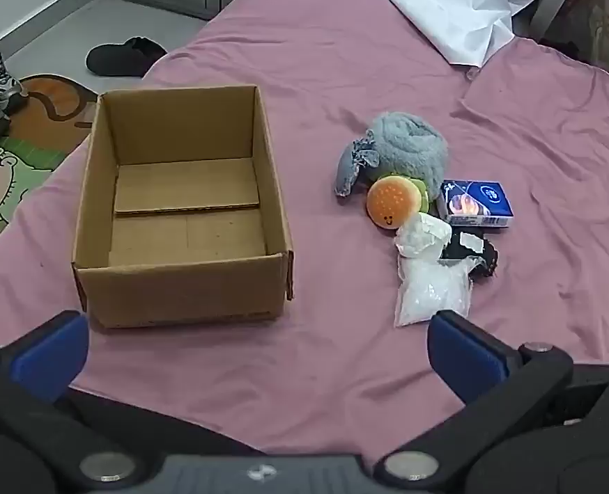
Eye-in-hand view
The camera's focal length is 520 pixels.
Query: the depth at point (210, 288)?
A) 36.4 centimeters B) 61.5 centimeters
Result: A)
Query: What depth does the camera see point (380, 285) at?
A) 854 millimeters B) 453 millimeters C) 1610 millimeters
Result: B)
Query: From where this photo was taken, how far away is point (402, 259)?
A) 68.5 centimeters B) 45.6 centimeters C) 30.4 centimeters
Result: B)
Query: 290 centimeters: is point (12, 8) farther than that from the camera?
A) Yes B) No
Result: B)
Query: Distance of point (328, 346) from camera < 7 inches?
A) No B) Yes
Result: A)
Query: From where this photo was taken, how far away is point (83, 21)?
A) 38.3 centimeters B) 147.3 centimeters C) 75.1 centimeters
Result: B)
